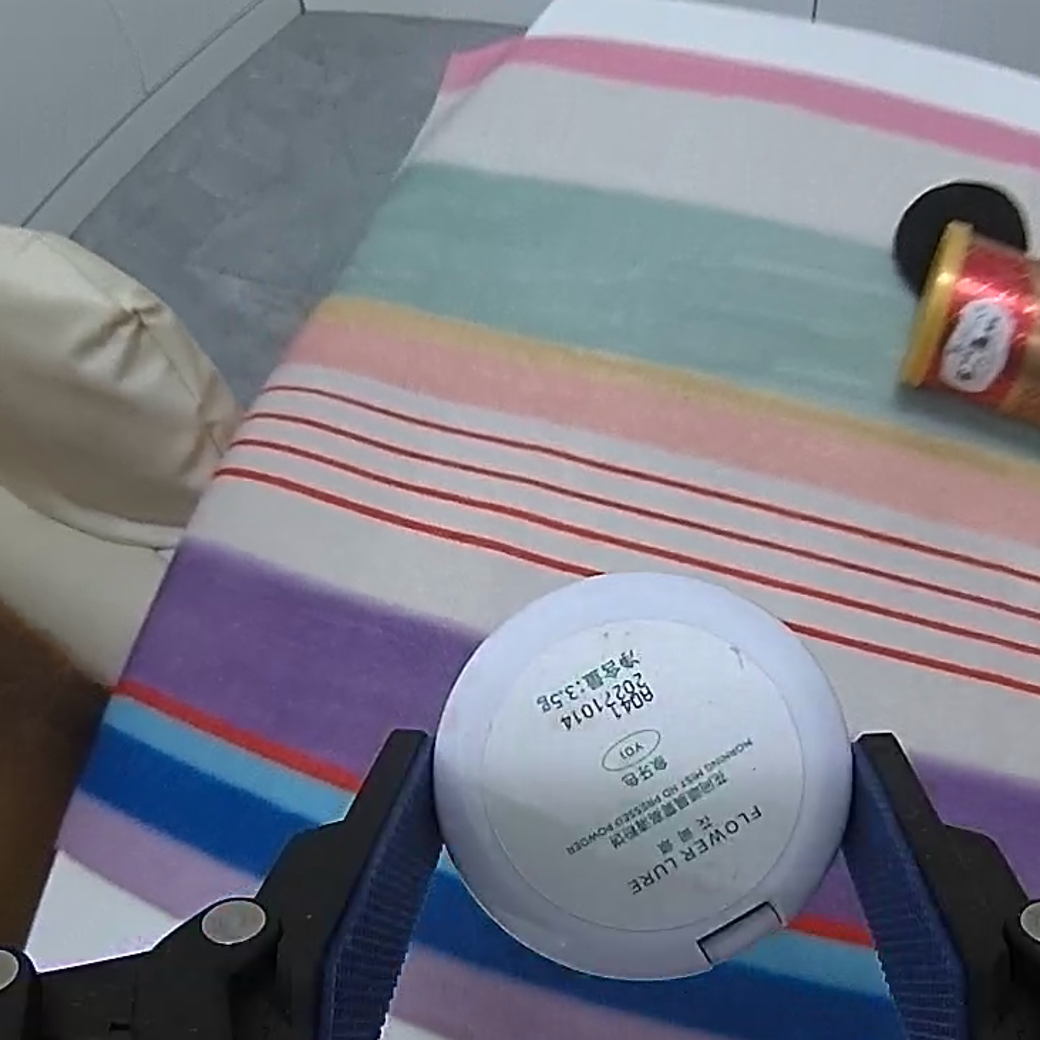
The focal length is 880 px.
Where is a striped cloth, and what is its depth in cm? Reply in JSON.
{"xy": [622, 312], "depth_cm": 30.3}
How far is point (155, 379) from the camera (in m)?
0.267
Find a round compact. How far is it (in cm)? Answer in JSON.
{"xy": [645, 767], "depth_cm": 10.8}
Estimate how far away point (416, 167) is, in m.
0.350
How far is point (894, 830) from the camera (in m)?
0.093
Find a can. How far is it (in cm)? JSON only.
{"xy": [1009, 330], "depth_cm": 24.0}
